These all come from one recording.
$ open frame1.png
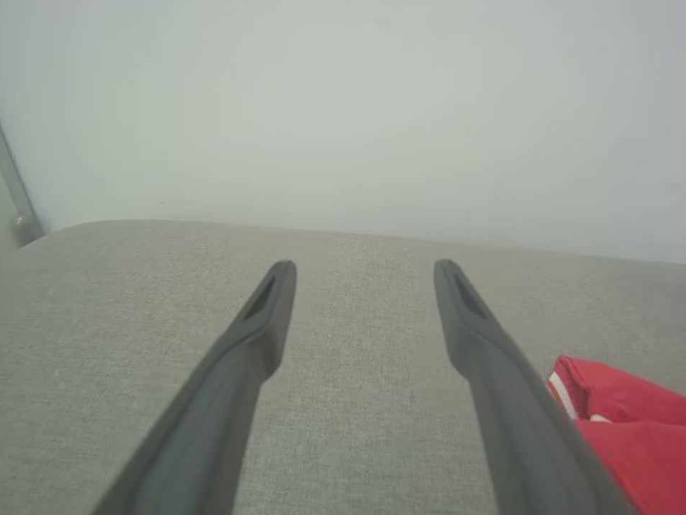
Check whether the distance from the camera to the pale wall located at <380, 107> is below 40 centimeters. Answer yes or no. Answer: No.
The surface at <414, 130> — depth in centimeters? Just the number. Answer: 57.1
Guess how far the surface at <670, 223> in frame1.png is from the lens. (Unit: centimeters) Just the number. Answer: 59.3
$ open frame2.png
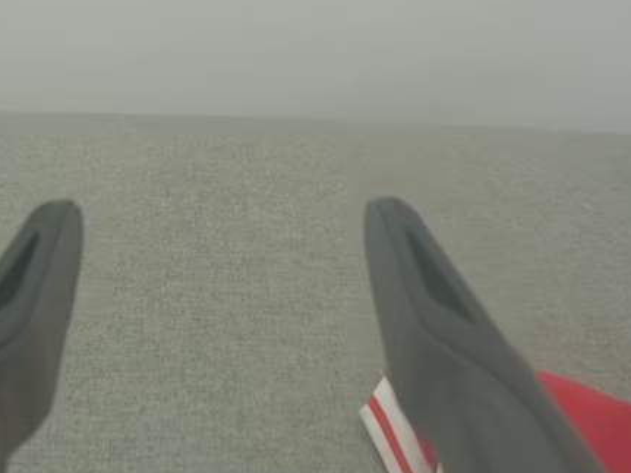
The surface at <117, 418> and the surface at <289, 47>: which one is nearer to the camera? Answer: surface at <117, 418>
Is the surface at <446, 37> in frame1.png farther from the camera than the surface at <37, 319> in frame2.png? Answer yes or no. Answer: Yes.
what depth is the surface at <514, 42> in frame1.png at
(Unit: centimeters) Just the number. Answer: 48.8
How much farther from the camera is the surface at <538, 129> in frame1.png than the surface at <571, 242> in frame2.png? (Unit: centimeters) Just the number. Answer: 16.4
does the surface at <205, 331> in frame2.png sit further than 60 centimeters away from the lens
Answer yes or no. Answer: No.
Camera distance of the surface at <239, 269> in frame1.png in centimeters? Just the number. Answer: 36.9
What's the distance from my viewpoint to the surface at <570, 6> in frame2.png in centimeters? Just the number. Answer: 66.6
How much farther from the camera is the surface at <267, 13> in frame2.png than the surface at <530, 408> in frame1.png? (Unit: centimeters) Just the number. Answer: 56.8
